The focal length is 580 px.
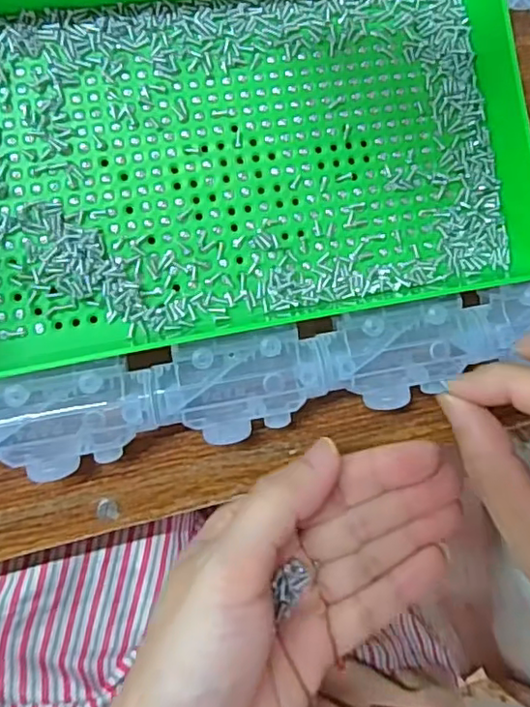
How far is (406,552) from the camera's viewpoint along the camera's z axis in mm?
247

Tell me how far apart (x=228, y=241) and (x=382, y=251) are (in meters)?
0.068

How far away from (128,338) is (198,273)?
3.9 cm

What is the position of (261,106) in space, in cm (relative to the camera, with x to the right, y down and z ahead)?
(-0.1, -10.7, 23.6)

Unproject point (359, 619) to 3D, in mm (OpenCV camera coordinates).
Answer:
(36, 97, 245)

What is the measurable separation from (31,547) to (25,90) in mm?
189

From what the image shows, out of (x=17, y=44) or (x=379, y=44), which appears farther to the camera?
(x=379, y=44)

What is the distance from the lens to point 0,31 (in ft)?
0.700

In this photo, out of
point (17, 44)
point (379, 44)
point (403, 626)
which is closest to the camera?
point (17, 44)

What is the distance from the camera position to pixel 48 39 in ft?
0.714

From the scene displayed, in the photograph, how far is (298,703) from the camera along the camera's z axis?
0.239 meters

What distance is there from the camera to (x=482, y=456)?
225mm

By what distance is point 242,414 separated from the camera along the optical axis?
248 millimetres

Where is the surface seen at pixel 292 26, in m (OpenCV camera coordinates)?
(0.012, -0.143, 0.231)

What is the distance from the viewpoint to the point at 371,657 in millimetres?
384

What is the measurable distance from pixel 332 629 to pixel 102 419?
0.390ft

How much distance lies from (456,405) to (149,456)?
0.129 meters

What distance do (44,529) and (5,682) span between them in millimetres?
120

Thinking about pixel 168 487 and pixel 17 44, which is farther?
pixel 168 487

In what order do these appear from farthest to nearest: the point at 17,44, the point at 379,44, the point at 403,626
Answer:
the point at 403,626
the point at 379,44
the point at 17,44

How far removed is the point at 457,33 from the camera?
0.242m

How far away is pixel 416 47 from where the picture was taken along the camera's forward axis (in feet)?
0.791
